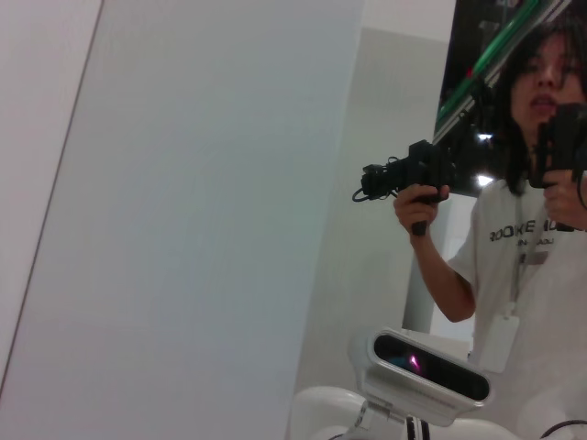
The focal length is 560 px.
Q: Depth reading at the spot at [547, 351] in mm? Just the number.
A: 973
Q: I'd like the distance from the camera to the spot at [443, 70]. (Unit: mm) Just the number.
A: 1915
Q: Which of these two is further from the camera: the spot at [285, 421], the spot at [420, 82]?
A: spot at [420, 82]
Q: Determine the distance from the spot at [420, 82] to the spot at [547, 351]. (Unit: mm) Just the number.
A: 1171
